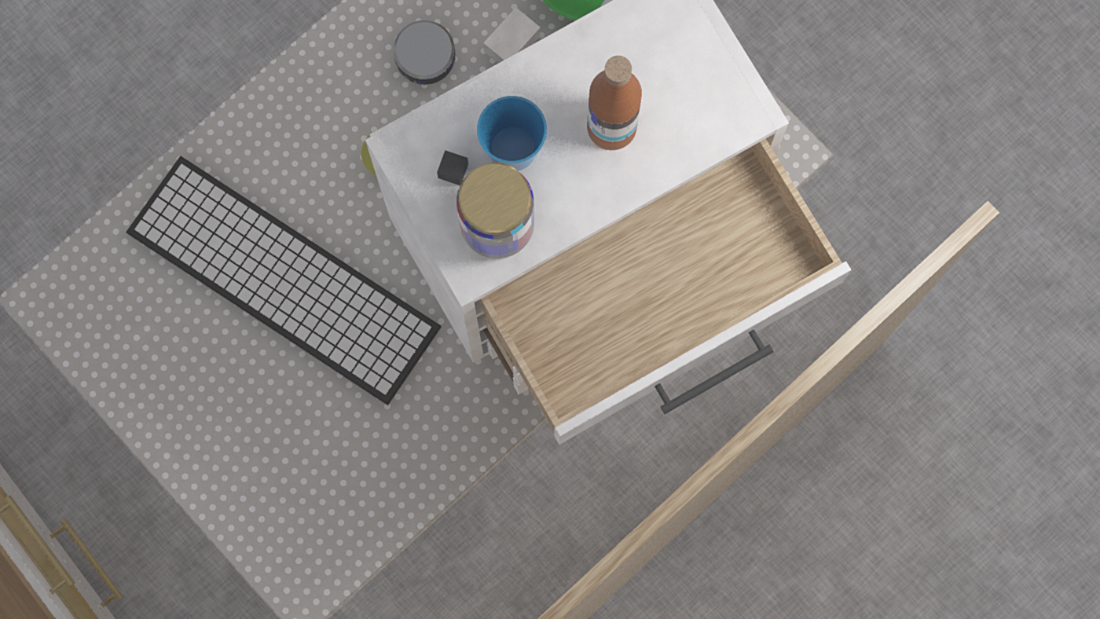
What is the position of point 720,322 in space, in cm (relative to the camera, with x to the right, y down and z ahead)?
(20.7, 1.6, 261.4)

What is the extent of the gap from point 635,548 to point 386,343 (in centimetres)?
53.2

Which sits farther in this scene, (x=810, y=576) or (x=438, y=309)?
(x=810, y=576)

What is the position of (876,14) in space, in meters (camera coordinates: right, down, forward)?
(0.556, -0.503, 3.653)

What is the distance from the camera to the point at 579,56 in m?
2.579

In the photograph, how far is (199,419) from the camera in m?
2.903

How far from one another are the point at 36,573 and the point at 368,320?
623 millimetres

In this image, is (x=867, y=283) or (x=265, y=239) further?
(x=867, y=283)

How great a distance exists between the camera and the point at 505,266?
8.302 feet

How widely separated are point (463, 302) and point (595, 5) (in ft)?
2.176

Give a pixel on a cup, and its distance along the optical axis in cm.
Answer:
(511, 131), 255.7 cm

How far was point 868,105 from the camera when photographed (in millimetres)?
3622

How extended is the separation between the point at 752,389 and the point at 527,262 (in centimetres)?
107.9

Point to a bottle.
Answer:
(614, 105)

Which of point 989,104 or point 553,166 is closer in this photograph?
point 553,166

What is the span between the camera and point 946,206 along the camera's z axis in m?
3.589

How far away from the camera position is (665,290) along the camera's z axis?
8.599 ft

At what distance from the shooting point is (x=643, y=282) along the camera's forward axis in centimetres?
262.3

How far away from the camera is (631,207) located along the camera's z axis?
254.4cm
